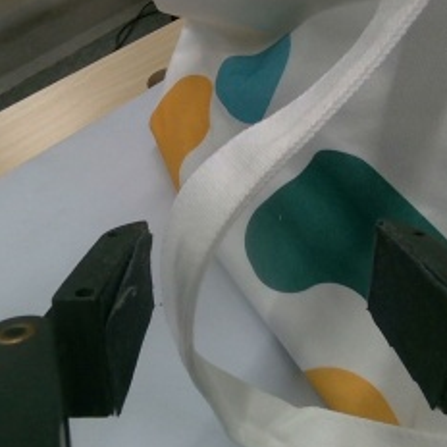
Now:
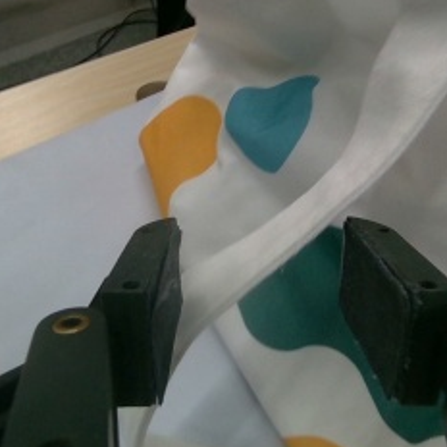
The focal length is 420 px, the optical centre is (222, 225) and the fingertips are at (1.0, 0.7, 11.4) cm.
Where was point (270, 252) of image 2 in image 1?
[259, 195]
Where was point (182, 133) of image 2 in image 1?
[182, 111]
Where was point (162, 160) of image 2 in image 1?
[169, 139]
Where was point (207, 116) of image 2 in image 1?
[201, 90]
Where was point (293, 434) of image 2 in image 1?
[313, 366]
